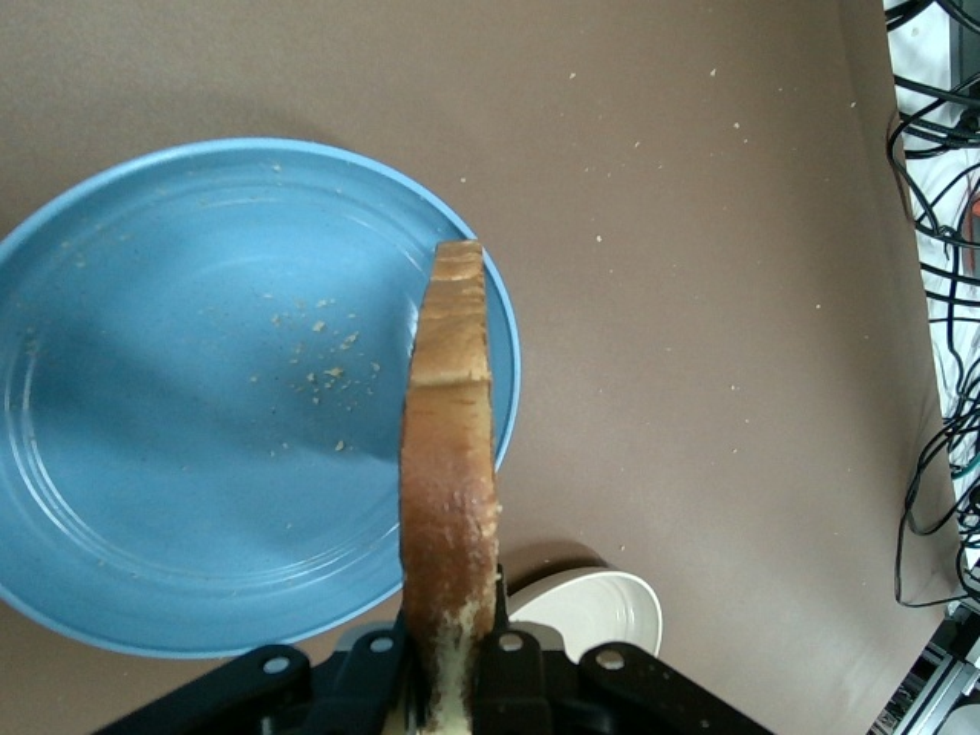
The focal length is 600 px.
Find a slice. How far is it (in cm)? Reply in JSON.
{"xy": [450, 512], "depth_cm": 10.8}
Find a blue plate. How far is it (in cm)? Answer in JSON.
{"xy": [209, 305], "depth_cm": 20.6}
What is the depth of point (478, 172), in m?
0.251
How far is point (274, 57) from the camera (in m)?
0.197
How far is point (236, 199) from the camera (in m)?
0.196
